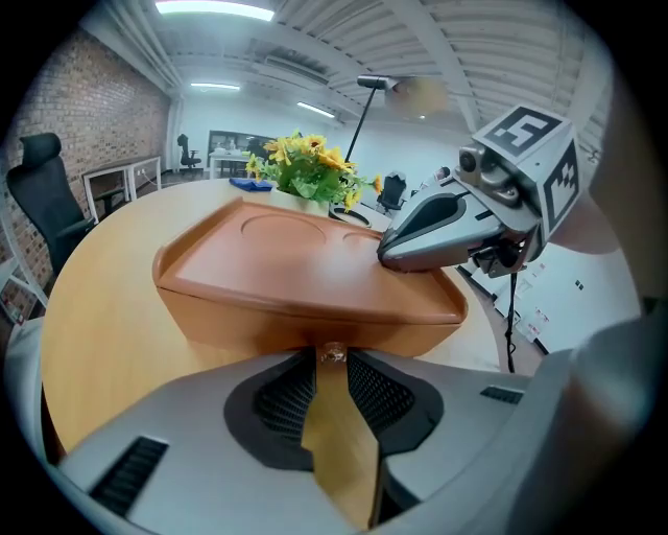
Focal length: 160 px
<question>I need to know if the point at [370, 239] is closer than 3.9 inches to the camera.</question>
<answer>No.</answer>
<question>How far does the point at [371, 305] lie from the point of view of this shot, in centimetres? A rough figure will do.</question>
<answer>10 centimetres.</answer>
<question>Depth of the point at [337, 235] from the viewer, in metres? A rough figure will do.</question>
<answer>0.16 metres.</answer>
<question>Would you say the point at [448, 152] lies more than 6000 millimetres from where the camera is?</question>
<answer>No.</answer>
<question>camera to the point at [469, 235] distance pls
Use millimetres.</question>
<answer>93 millimetres.</answer>
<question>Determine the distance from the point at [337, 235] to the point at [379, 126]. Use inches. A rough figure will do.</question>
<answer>200 inches.</answer>
